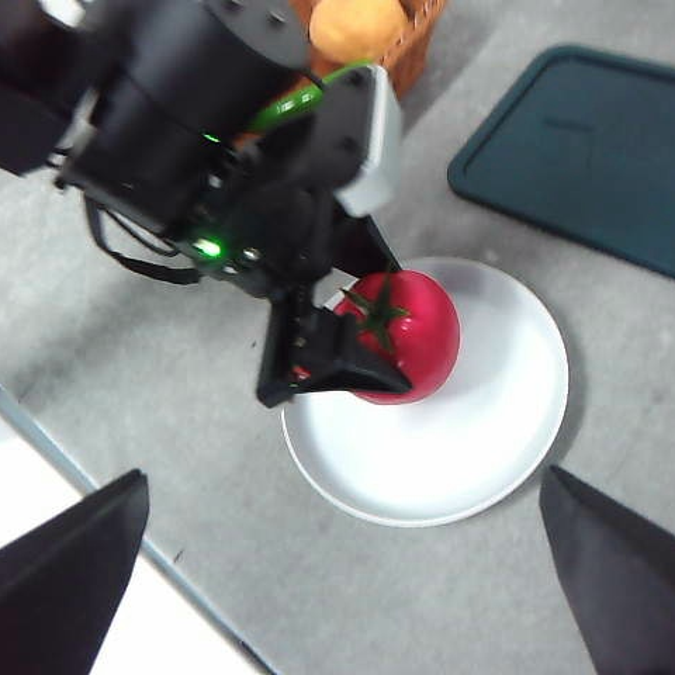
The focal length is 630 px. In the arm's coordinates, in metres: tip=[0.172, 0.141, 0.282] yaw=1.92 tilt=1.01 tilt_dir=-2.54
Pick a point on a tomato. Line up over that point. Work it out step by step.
Tomato: pixel (407, 315)
Where the gripper would land: (528, 659)
Error right in the picture ~ -0.028 m
Error up in the picture ~ 0.157 m
Picture right, in the arm's axes = (cos(yaw), sin(yaw)) = (cos(1.92), sin(1.92)) = (-0.342, 0.940)
Picture up, in the arm's axes = (-sin(yaw), cos(yaw)) = (-0.940, -0.342)
Move = error right * picture right + error up * picture up = -0.028 * (-0.342, 0.940) + 0.157 * (-0.940, -0.342) = (-0.138, -0.080) m
New position = tip + move = (0.172, 0.141) + (-0.138, -0.080) = (0.034, 0.061) m
Length of the move = sqrt((-0.138)**2 + (-0.080)**2) = 0.160 m
Lined up before the move (within 0.02 m)? 0.160 >= 0.02, so no
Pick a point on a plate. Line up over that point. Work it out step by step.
Plate: pixel (425, 463)
Where the gripper would land: (528, 659)
Error right in the picture ~ -0.044 m
Error up in the picture ~ 0.107 m
Picture right, in the arm's axes = (cos(yaw), sin(yaw)) = (cos(1.92), sin(1.92)) = (-0.342, 0.940)
Picture up, in the arm's axes = (-sin(yaw), cos(yaw)) = (-0.940, -0.342)
Move = error right * picture right + error up * picture up = -0.044 * (-0.342, 0.940) + 0.107 * (-0.940, -0.342) = (-0.086, -0.078) m
New position = tip + move = (0.172, 0.141) + (-0.086, -0.078) = (0.086, 0.063) m
Length of the move = sqrt((-0.086)**2 + (-0.078)**2) = 0.116 m
Lined up before the move (within 0.02 m)? 0.116 >= 0.02, so no
